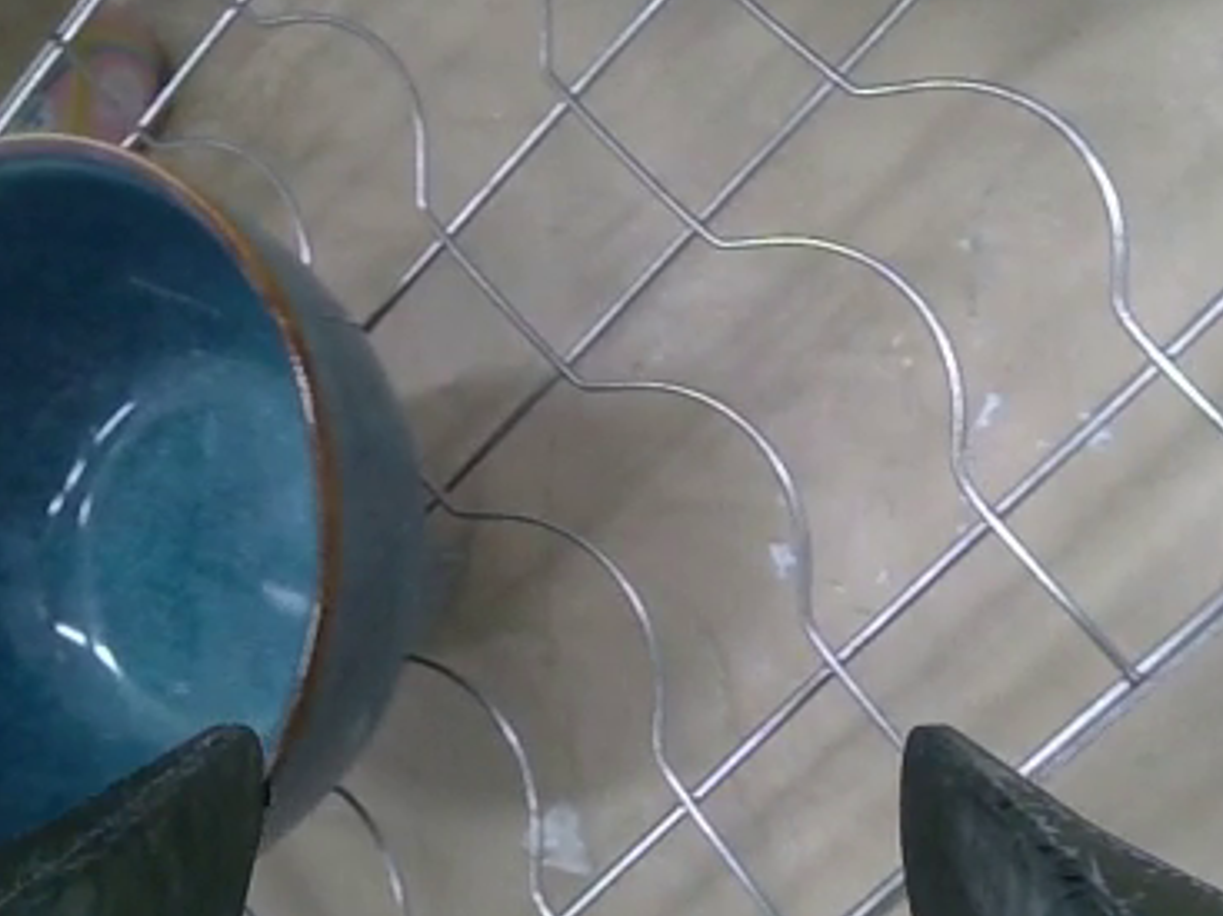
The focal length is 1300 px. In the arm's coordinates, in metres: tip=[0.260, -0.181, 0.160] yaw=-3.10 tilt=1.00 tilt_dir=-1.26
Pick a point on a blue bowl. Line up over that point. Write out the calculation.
Blue bowl: pixel (78, 494)
Where the gripper would land: (862, 726)
Offset right in the picture ≈ -0.159 m
Offset up in the picture ≈ 0.050 m
Picture right, in the arm's axes = (cos(yaw), sin(yaw)) = (cos(-3.10), sin(-3.10)) = (-0.999, -0.042)
Picture up, in the arm's axes = (-sin(yaw), cos(yaw)) = (0.042, -0.999)
Move = offset right * picture right + offset up * picture up = -0.159 * (-0.999, -0.042) + 0.050 * (0.042, -0.999) = (0.161, -0.043) m
Target = tip + move = (0.260, -0.181) + (0.161, -0.043) = (0.421, -0.224) m
Length of the move = sqrt(0.161^2 + (-0.043)^2) = 0.167 m
Lined up before moving (within 0.02 m)? 0.167 >= 0.02, so no
